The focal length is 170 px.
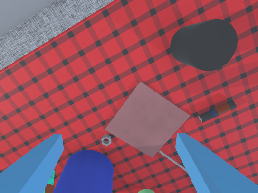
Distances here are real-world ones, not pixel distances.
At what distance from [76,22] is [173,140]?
726 mm

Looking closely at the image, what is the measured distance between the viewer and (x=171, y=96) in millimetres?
218

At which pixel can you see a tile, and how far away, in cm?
(147, 120), 22.4 cm

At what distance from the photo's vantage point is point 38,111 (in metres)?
0.218

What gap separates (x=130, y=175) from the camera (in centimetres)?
25.6

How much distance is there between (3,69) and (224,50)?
239 mm

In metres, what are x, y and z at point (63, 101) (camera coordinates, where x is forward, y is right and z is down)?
(0.215, -0.086, 0.007)

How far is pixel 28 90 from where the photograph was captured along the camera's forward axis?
0.209 meters

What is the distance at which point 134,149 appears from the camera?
0.241 meters

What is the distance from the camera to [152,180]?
0.853ft

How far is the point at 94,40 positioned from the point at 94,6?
0.658 m

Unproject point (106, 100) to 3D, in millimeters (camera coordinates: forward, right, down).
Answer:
(217, -30, 6)

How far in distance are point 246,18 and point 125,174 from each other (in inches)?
9.86

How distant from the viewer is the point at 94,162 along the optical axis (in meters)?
0.218

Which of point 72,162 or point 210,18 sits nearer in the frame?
point 210,18

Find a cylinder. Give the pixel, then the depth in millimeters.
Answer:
(205, 44), 147 millimeters

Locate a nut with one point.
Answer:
(105, 142)

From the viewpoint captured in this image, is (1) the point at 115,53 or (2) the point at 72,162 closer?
(1) the point at 115,53

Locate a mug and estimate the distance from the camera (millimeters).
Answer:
(83, 192), 170 millimeters

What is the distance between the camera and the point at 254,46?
0.667 feet

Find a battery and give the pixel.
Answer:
[217,111]
